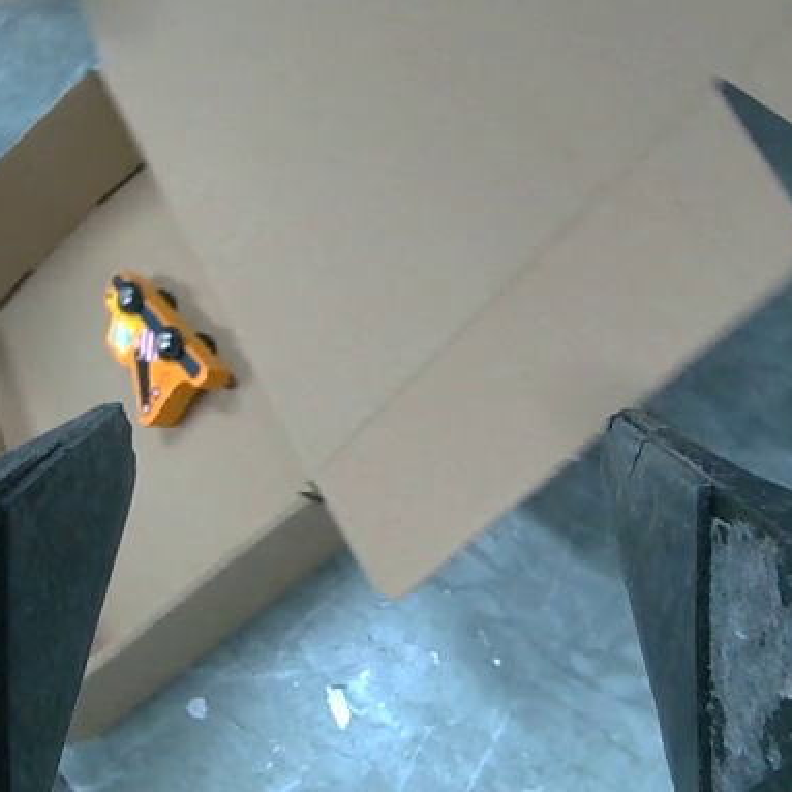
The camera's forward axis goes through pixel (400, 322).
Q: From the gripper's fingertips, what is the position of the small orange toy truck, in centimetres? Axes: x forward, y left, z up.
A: (23.0, 10.4, 0.0)
